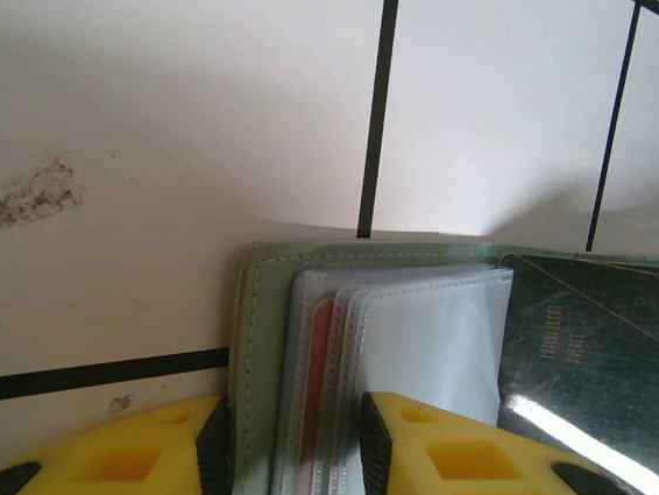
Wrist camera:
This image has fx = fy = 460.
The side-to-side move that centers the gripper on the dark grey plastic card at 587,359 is seven centimetres to the right.
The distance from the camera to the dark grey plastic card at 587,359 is eleven centimetres.
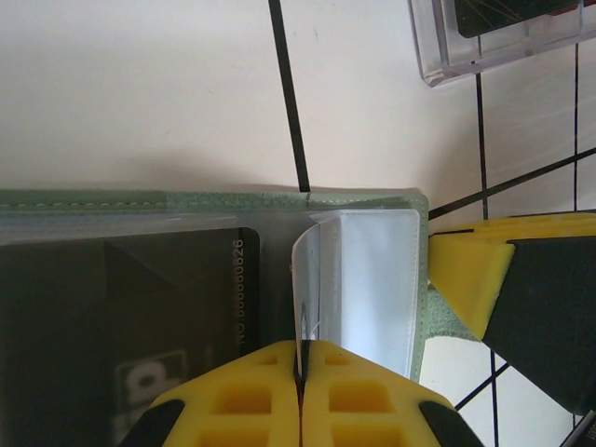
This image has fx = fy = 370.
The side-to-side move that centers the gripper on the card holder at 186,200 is three centimetres to the left.
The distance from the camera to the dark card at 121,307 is nine centimetres.
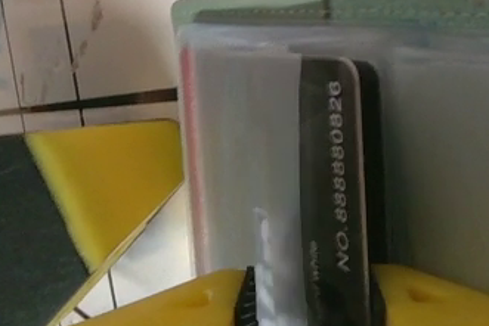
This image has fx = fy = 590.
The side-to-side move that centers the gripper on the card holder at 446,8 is two centimetres to the right.
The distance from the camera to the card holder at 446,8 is nine centimetres.
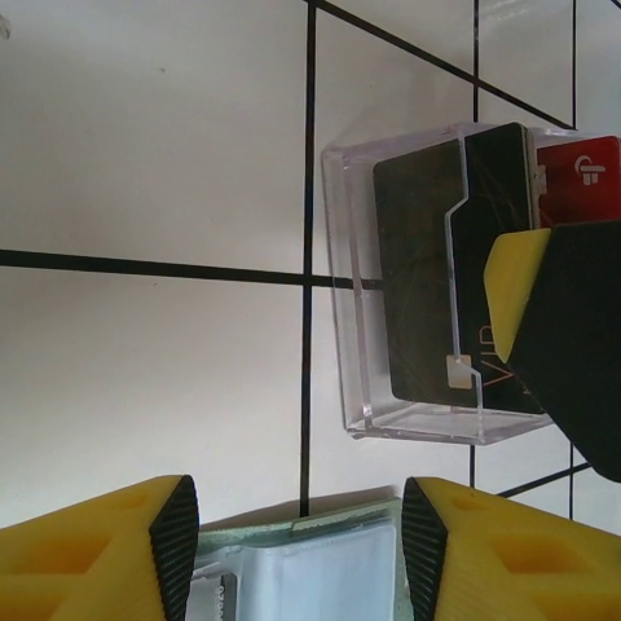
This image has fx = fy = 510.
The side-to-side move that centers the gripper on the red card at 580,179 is eleven centimetres to the right.
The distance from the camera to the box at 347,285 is nineteen centimetres.
